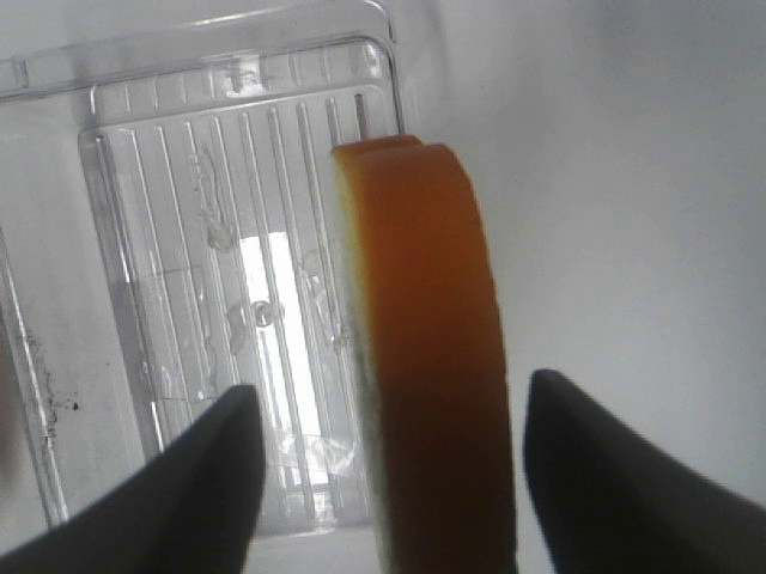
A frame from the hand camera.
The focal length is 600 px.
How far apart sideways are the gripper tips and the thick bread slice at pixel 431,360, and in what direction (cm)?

Right 0.6 centimeters.

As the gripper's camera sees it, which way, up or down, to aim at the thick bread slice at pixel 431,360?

Up.

